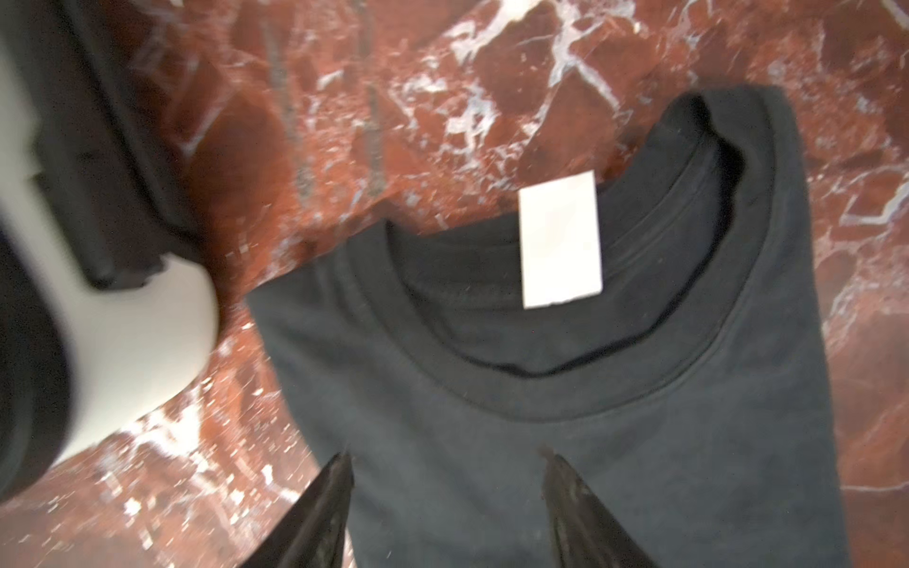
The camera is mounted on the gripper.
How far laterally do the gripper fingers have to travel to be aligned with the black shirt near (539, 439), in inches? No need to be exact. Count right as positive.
2

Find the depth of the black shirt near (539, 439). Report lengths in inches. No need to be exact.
6

